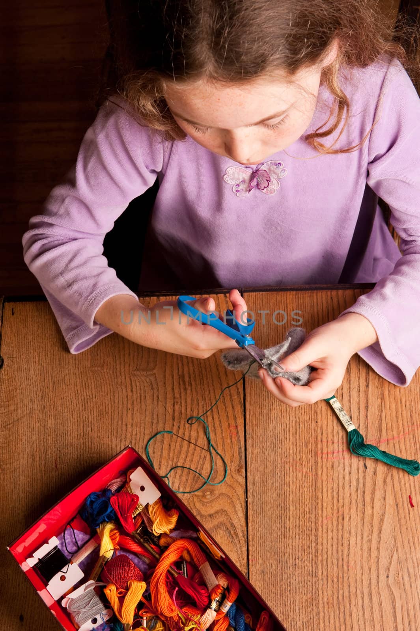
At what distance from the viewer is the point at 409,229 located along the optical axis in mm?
809

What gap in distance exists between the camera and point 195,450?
72 cm

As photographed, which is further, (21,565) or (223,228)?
(223,228)

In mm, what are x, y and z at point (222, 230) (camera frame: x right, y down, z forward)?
(21, -144, 876)

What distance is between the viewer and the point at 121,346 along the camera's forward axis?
0.78 metres

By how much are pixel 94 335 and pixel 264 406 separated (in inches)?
10.8

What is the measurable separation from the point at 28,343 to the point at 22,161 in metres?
1.10

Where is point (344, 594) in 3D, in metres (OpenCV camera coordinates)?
(0.17, 0.35, 0.65)

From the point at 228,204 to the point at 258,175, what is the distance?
0.07 m

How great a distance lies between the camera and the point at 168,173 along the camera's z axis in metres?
0.81

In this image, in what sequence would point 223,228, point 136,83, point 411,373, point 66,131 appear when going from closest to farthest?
point 136,83 < point 411,373 < point 223,228 < point 66,131

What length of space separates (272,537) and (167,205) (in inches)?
21.4

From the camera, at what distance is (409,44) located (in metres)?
0.79

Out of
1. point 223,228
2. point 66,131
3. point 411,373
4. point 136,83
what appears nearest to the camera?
point 136,83

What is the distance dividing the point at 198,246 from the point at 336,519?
51 cm

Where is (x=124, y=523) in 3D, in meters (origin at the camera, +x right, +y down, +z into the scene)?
(-0.11, 0.27, 0.66)

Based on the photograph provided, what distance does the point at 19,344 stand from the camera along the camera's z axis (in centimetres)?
79

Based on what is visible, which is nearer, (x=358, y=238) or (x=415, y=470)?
(x=415, y=470)

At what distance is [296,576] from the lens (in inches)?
26.0

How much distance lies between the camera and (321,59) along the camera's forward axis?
0.57 m

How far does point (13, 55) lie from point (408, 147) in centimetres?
153

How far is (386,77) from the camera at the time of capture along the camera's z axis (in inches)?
28.2
